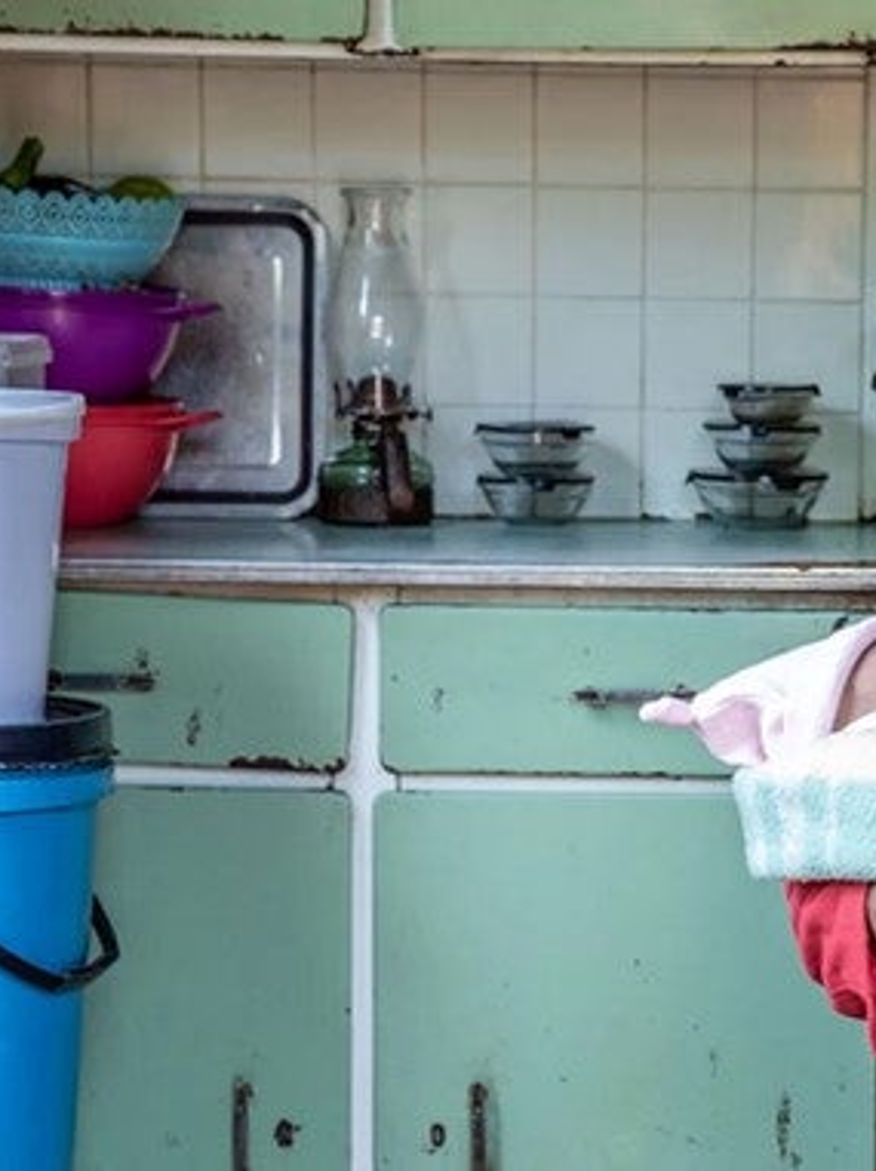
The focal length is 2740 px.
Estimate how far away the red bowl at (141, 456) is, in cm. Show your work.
Opposite edges: (173, 400), (65, 529)
Actual size ≈ 21.1 cm
Apparent size = √((173 − 65)² + (529 − 400)²) = 168 px
Depth = focal length × actual size / apparent size = 2740 × 21.1 / 168 = 344.1 cm
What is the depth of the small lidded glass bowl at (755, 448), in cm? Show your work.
Opposite edges: (706, 432), (821, 434)
Actual size ≈ 14.7 cm
Apparent size = √((821 − 706)² + (434 − 432)²) = 115 px
Depth = focal length × actual size / apparent size = 2740 × 14.7 / 115 = 350.2 cm
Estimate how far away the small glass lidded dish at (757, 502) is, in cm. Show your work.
Opposite edges: (685, 481), (827, 483)
Actual size ≈ 18.2 cm
Apparent size = √((827 − 685)² + (483 − 481)²) = 142 px
Depth = focal length × actual size / apparent size = 2740 × 18.2 / 142 = 351.2 cm
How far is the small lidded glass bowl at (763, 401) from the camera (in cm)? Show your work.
Opposite edges: (721, 395), (820, 395)
Actual size ≈ 12.7 cm
Apparent size = 820 − 721 = 99 px
Depth = focal length × actual size / apparent size = 2740 × 12.7 / 99 = 351.5 cm
